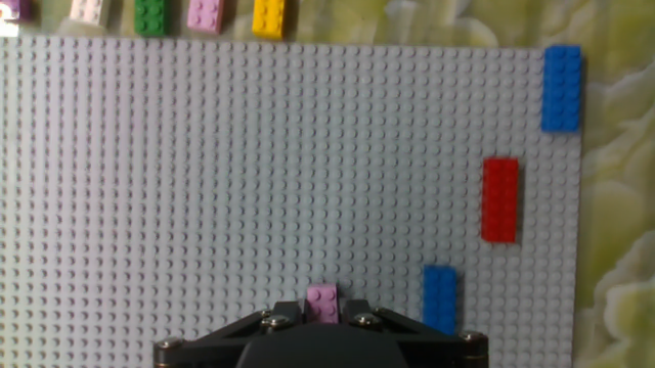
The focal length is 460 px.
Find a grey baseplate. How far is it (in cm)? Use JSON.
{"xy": [256, 174], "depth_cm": 25.9}
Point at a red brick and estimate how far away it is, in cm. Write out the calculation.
Location: (499, 199)
Edge pixels: (498, 241), (501, 157)
Apparent size = sqrt((501 - 498)^2 + (241 - 157)^2) = 84 px
True size ≈ 4.5 cm
Depth = focal length * true size / apparent size = 460 * 4.5 / 84 = 24.6 cm
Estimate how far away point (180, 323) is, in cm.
26.2
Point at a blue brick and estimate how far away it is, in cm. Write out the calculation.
Location: (440, 299)
Edge pixels: (423, 299), (455, 299)
Apparent size = 455 - 423 = 32 px
True size ≈ 1.7 cm
Depth = focal length * true size / apparent size = 460 * 1.7 / 32 = 24.4 cm
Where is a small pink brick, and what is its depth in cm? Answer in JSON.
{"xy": [324, 297], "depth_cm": 24.6}
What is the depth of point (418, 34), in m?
0.262
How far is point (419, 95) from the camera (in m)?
0.260
